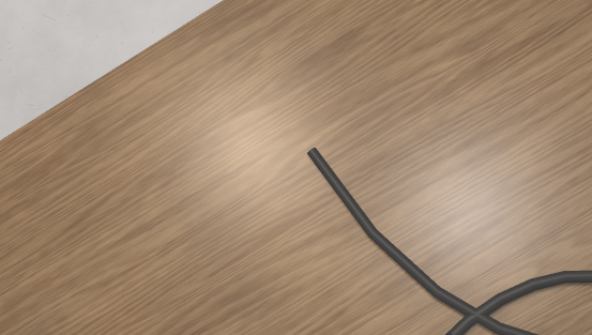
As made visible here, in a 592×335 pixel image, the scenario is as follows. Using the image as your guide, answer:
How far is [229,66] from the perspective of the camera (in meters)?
0.401

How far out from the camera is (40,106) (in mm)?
422

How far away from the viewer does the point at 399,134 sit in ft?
1.207

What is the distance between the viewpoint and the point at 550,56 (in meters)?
0.363

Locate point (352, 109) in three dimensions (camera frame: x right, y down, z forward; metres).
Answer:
(0.031, -0.032, 0.378)

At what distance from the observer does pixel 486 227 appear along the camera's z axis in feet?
1.131

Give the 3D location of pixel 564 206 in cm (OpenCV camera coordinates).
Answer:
(13.3, 1.9, 34.0)

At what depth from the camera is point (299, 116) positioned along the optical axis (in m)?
0.383

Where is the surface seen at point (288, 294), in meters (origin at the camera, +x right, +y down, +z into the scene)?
(-0.004, 0.066, 0.356)

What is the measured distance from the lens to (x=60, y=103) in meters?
0.418

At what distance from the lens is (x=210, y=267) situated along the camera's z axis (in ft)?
1.211

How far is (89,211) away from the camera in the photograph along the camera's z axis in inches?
15.49
